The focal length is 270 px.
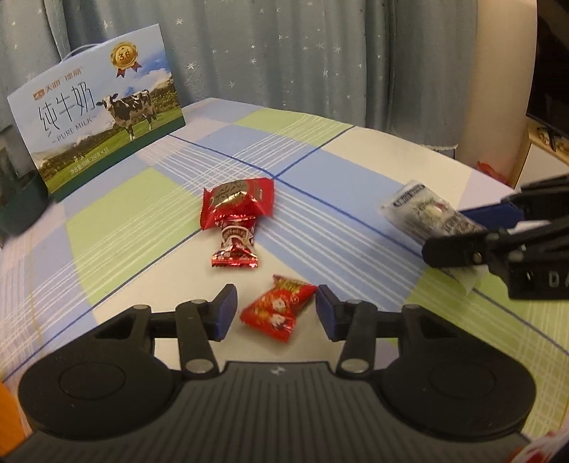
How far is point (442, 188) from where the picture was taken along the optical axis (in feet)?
0.77

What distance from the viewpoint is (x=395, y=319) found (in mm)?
89

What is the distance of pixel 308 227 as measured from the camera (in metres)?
0.22

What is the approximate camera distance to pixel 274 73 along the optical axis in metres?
0.81

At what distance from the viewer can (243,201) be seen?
218 mm

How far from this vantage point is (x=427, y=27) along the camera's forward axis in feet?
2.26

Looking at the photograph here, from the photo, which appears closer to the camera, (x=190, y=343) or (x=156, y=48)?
(x=190, y=343)

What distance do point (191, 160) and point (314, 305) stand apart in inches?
9.95

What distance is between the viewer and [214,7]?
0.51 metres

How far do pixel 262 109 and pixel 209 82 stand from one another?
29.5 cm

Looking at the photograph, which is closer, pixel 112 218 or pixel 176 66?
pixel 112 218

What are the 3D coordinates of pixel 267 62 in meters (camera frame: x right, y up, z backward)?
(-0.034, 0.538, -0.758)

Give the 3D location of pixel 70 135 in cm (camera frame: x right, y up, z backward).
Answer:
(-31.6, 13.8, -29.6)

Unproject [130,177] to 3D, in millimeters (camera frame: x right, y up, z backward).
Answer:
(-205, 66, -324)

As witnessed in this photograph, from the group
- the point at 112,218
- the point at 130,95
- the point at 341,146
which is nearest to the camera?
the point at 112,218

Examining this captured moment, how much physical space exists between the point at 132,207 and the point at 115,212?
0.082 feet

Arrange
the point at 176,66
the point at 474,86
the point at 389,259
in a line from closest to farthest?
the point at 389,259 → the point at 176,66 → the point at 474,86

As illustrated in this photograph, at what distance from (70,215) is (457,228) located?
0.42m

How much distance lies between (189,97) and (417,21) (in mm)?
916

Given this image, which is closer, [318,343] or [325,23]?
[318,343]

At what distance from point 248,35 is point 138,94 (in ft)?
1.43

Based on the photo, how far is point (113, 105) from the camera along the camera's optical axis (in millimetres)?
329

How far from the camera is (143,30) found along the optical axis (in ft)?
0.98
